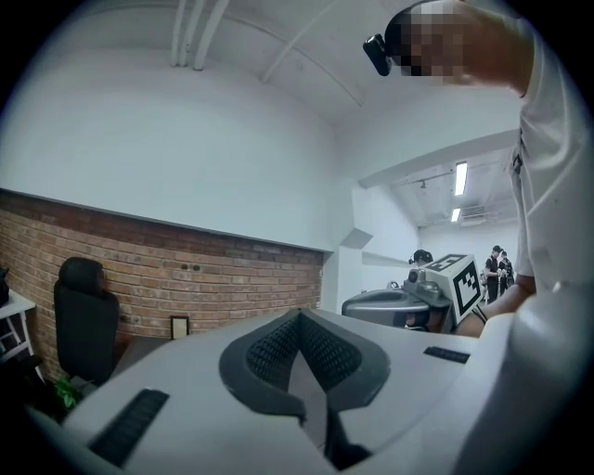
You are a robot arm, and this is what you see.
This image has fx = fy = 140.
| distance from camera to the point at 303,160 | 1198 millimetres. |
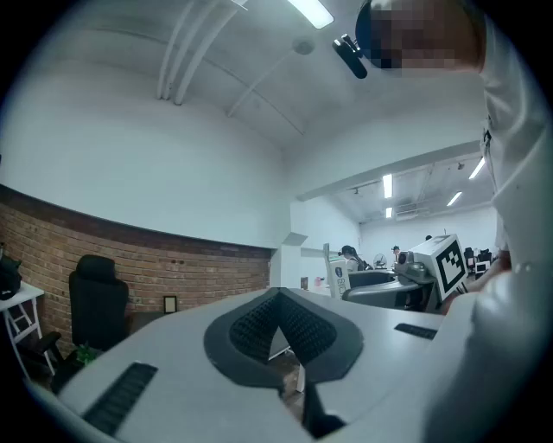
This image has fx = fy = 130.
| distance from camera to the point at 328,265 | 155 millimetres. |
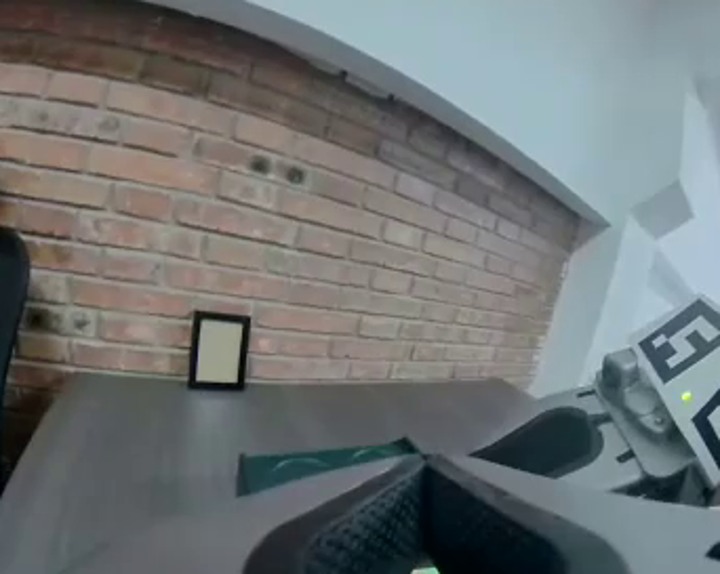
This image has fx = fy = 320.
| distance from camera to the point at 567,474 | 138 millimetres. |
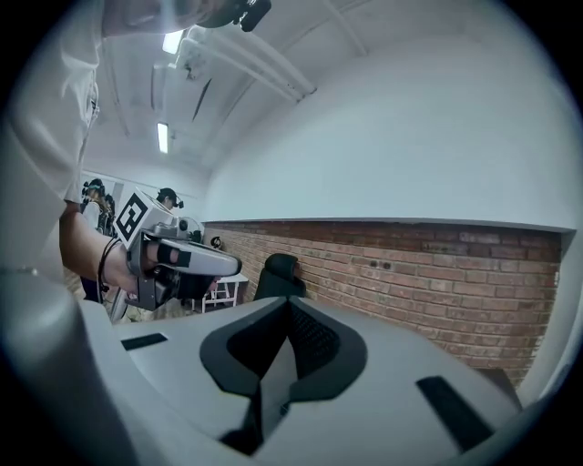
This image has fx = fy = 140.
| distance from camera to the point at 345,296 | 755 millimetres. |
